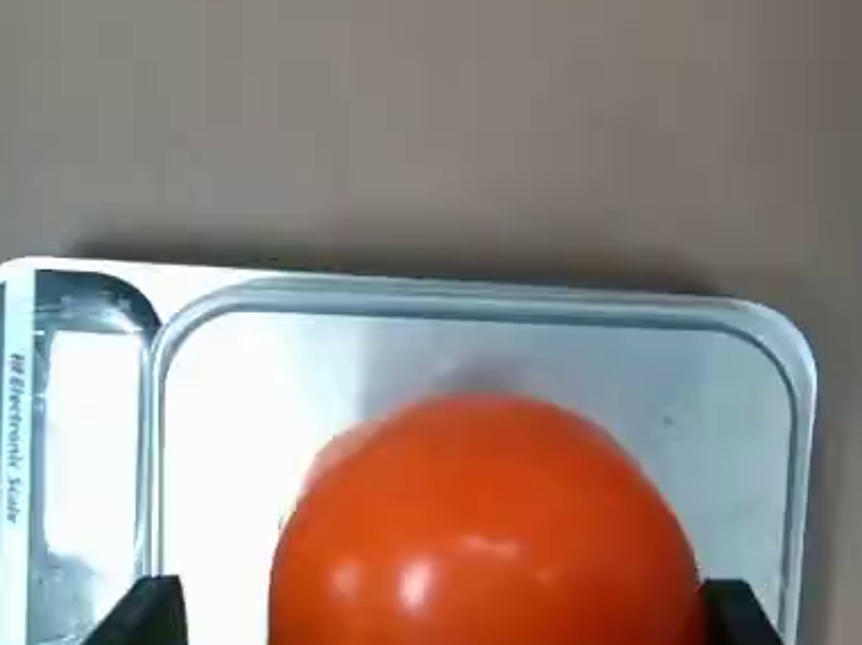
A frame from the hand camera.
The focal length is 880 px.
Q: Homework: in the wrist camera image, how far above or below the gripper axis is the scale near (234, 435)? Answer in a sentence.
A: Shift 1.5 cm up to line up.
Q: Estimate the left/right move needed to align the gripper with the scale near (234, 435). Tell me briefly.
A: Around 5.0 cm to the left.
Q: Tell me how much farther the gripper must advance to line up with the scale near (234, 435). Tell me briefly.
A: 4.1 cm along the approach axis.
Q: What's the spacing between the jaw tips and the tomato near (485, 616)? Tell me briefly.
A: 4.1 cm from the fingertips.
